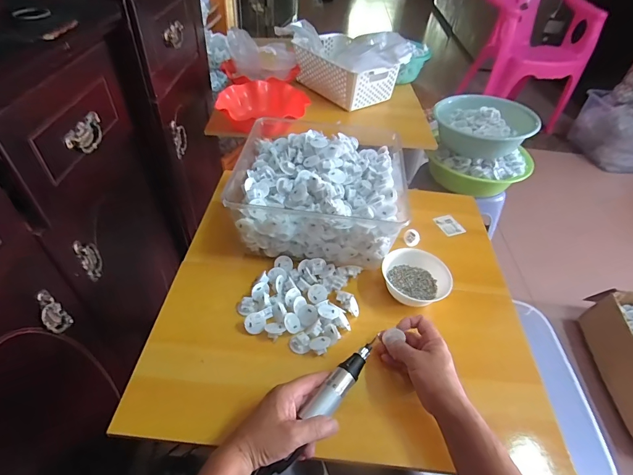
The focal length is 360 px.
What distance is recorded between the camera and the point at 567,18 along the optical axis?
84.96 inches

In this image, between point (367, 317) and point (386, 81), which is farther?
point (386, 81)

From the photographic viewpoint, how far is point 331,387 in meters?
0.45

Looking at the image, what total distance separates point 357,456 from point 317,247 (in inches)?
12.71

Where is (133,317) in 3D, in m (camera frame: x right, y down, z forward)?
(-0.412, 0.180, 0.785)

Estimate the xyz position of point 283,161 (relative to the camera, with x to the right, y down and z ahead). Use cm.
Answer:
(-6.5, -14.4, 68.9)

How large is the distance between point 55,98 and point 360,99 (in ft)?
2.38

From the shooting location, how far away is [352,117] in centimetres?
101.1

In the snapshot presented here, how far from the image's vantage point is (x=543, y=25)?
223.8 centimetres

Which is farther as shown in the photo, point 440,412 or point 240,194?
point 240,194

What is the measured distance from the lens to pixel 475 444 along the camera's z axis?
39.5cm

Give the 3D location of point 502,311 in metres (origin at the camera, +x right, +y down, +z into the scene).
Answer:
(0.315, 0.127, 0.613)

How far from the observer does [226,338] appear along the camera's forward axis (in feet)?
1.81

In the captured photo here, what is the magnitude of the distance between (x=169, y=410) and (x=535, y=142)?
204.7 centimetres

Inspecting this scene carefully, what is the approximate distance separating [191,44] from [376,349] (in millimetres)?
801

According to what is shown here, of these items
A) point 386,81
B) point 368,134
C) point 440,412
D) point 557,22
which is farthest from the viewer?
point 557,22

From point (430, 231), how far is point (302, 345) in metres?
0.39

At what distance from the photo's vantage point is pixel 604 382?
3.233ft

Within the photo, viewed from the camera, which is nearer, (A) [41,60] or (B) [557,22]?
(A) [41,60]

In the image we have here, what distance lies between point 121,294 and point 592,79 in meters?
2.68

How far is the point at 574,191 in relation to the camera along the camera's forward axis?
1757mm

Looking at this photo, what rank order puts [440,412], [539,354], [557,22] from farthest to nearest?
[557,22], [539,354], [440,412]

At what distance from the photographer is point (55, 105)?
48.0 centimetres
